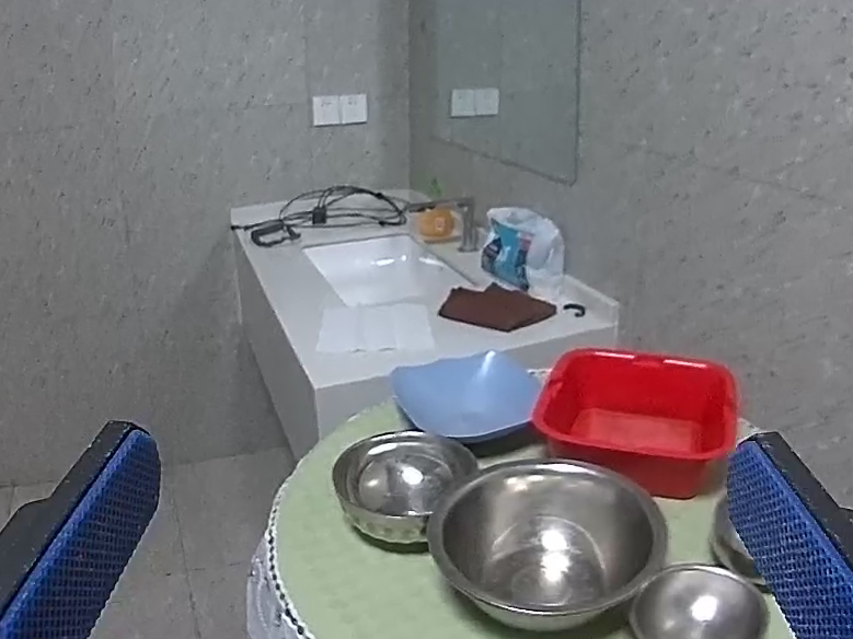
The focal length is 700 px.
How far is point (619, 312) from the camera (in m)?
1.161
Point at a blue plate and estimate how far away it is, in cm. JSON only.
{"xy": [465, 398], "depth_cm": 77.8}
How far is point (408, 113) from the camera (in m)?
2.012
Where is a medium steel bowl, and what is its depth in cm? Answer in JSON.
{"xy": [544, 546], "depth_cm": 53.2}
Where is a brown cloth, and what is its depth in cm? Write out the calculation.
Location: (502, 310)
Opposite edges: (447, 296), (547, 318)
Size in pixels = √((547 - 447)² + (318 - 296)²) = 102 px
Physical size ≈ 19.1 cm
Distance = focal length · physical size / size in pixels = 700 · 19.1 / 102 = 131.1 cm
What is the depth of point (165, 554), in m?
1.563
